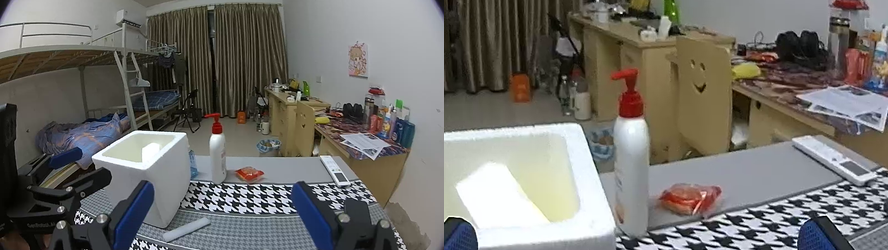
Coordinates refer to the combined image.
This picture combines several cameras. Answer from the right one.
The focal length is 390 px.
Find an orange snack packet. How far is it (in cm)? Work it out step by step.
Position in the image: (689, 198)
Endpoints: (659, 198), (717, 201)
Size in the image = sqrt((717 - 659)^2 + (201 - 198)^2) = 58 px
True size ≈ 7.8 cm
Depth = focal length * true size / size in the image = 390 * 7.8 / 58 = 52.4 cm
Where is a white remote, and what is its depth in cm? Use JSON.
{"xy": [836, 159], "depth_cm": 60.1}
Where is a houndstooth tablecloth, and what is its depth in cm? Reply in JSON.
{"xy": [760, 235], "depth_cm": 44.8}
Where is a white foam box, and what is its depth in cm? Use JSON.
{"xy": [501, 235], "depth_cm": 19.9}
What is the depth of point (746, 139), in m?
1.227
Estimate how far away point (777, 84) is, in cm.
114.4
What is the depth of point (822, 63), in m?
1.359
